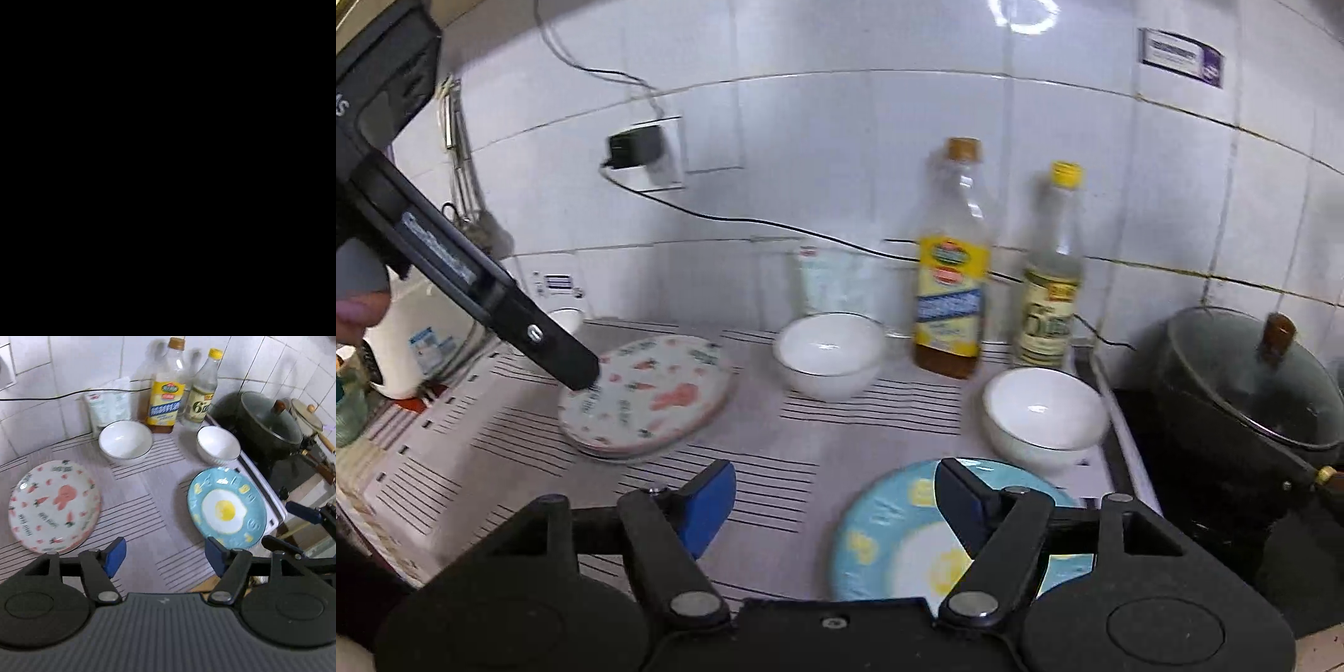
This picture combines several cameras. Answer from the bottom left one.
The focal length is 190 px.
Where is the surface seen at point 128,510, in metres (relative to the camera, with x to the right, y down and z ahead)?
(-0.081, 0.013, 0.387)

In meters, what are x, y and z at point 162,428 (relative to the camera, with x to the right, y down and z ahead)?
(-0.015, -0.205, 0.501)

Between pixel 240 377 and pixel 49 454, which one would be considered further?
pixel 240 377

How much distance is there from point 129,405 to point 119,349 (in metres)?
0.15

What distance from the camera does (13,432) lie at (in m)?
0.34

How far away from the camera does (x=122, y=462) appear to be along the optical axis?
1.318 feet

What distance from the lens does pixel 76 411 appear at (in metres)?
0.40

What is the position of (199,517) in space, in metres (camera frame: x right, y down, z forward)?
(0.063, 0.027, 0.383)

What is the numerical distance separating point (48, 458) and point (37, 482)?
82 millimetres

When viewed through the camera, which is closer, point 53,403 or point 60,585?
point 60,585

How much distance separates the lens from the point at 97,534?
35.3 cm

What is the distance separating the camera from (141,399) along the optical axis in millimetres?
471

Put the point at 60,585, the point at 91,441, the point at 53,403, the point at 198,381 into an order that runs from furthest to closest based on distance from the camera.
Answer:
the point at 91,441 → the point at 198,381 → the point at 53,403 → the point at 60,585

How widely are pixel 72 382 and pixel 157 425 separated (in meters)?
0.25

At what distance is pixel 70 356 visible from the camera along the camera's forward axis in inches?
10.71

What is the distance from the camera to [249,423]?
1.675 ft

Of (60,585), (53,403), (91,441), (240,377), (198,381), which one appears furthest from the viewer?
(240,377)

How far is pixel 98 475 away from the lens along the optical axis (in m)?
0.42

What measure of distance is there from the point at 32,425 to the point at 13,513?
8.52 inches

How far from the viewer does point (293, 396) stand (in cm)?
75.7

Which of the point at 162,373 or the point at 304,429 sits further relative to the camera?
the point at 304,429

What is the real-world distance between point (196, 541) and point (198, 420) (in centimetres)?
35.0

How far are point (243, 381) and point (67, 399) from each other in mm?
581
